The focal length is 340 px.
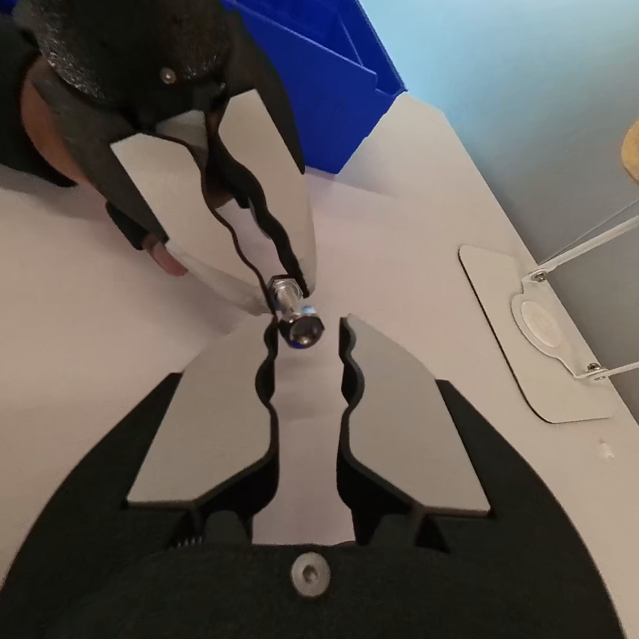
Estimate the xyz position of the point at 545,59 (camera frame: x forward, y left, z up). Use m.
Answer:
(0.542, -0.338, 0.389)

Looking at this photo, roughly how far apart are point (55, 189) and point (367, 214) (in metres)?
0.27

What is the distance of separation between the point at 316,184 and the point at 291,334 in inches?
10.32

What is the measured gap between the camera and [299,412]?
21.1cm

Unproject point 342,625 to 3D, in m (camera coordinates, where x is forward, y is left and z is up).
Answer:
(0.041, -0.003, -0.040)

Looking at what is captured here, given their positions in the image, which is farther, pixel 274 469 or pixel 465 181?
pixel 465 181

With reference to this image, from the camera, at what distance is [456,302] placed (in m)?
0.36

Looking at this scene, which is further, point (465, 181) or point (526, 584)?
point (465, 181)

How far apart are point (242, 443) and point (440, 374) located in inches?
9.90

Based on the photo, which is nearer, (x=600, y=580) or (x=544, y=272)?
(x=600, y=580)

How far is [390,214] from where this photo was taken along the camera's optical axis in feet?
1.28

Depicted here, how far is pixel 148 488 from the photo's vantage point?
2.38 inches

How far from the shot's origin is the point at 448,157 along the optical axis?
559 mm

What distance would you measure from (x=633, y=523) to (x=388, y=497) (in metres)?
0.39

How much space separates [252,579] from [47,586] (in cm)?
3.1

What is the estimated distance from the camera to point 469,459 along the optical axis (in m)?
0.07

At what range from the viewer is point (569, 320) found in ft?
1.50

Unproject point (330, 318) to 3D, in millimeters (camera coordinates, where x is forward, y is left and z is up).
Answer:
(265, -8, 0)

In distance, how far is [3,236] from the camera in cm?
18.3

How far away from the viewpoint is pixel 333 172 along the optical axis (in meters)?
0.37

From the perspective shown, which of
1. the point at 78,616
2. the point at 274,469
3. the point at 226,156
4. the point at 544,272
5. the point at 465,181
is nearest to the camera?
the point at 78,616

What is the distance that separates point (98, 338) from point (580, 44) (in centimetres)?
69.9

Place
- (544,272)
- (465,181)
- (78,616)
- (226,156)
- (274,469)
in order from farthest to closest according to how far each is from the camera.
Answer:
(465,181), (544,272), (226,156), (274,469), (78,616)
